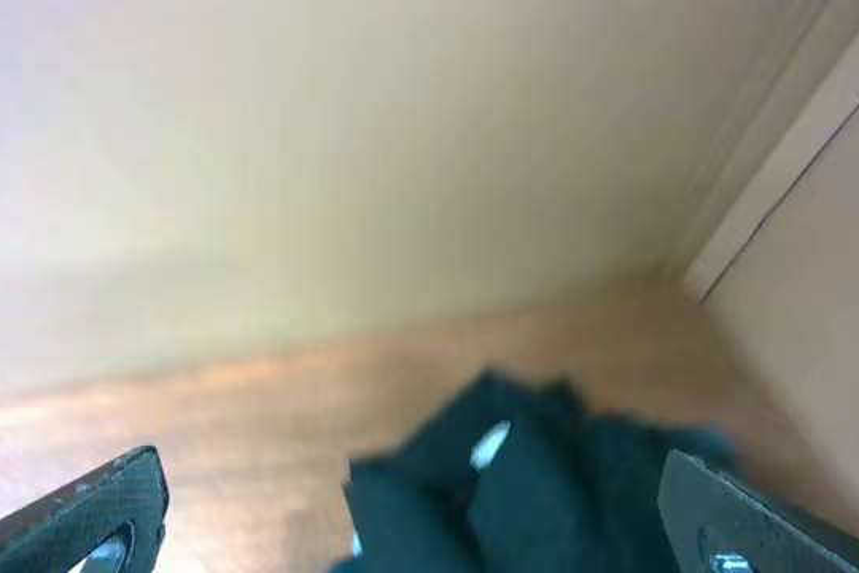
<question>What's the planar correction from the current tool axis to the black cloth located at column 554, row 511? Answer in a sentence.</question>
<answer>Go 7.0 cm right and 15.7 cm down.</answer>
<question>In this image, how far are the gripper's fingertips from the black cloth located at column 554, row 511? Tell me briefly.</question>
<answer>21.6 cm.</answer>
